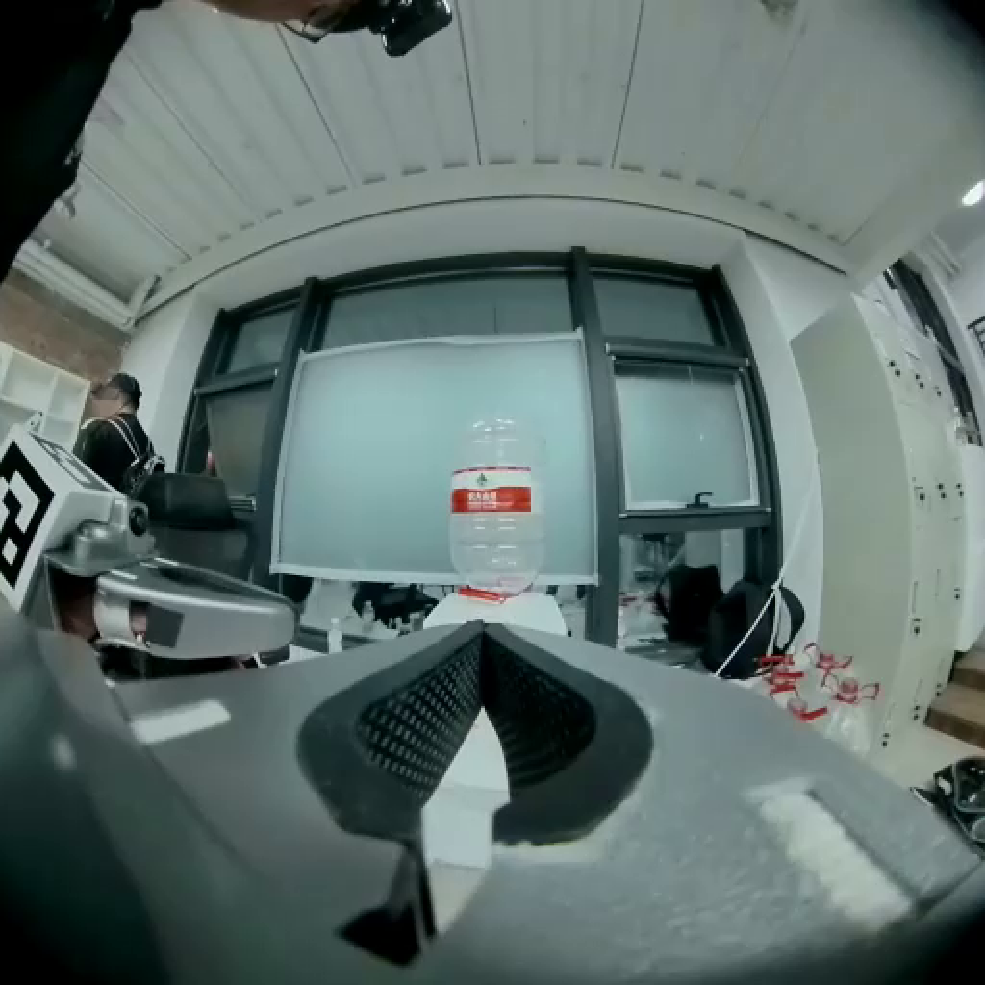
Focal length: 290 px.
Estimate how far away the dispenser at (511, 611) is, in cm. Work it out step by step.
True size ≈ 27.5 cm
Endpoints: (438, 607), (563, 614)
Size in pixels = √((563 - 438)² + (614 - 607)²) = 125 px
Depth = focal length · true size / size in pixels = 290 · 27.5 / 125 = 63.8 cm
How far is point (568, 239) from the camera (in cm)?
128.4
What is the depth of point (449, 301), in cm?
151.1
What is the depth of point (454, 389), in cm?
135.5
